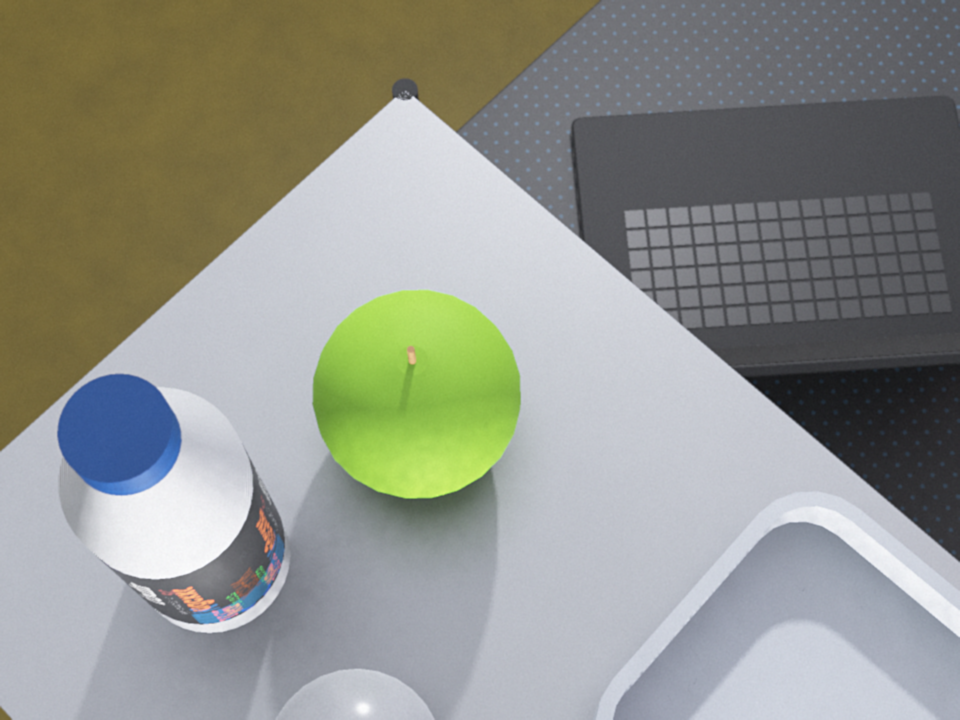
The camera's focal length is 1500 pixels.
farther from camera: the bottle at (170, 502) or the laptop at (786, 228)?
The laptop.
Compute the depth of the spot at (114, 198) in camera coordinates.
6.5 feet.
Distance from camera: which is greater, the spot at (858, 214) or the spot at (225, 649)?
The spot at (858, 214).
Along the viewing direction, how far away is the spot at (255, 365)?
1.8 feet.
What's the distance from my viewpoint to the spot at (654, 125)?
4.3 feet.
